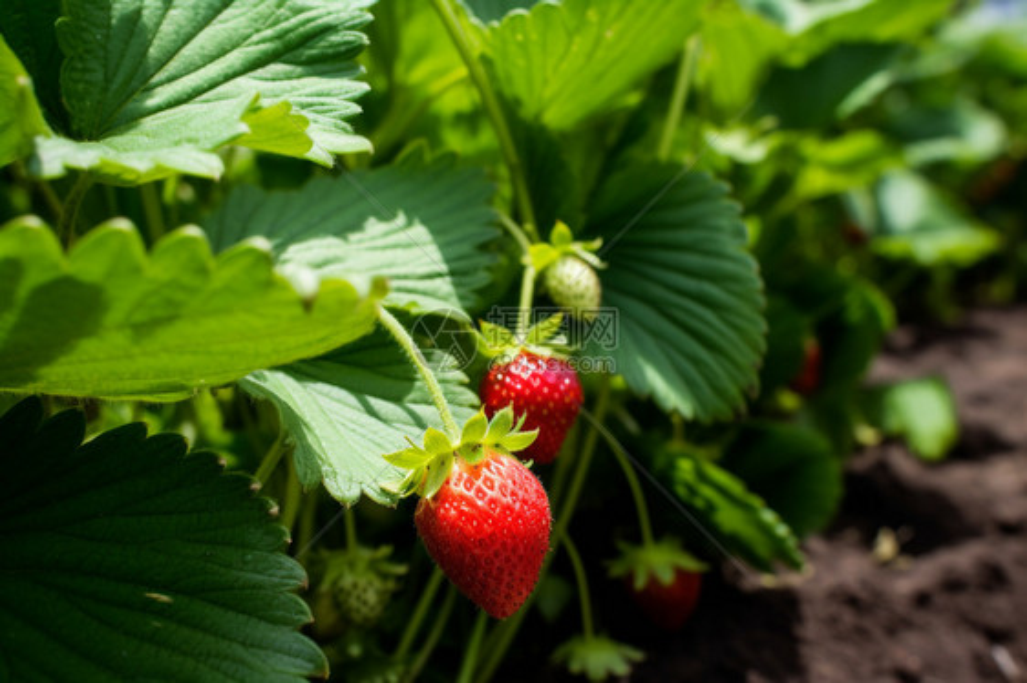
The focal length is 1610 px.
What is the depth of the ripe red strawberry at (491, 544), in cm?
35.6
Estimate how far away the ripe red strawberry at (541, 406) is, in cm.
38.2
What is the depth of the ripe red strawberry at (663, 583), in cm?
46.7
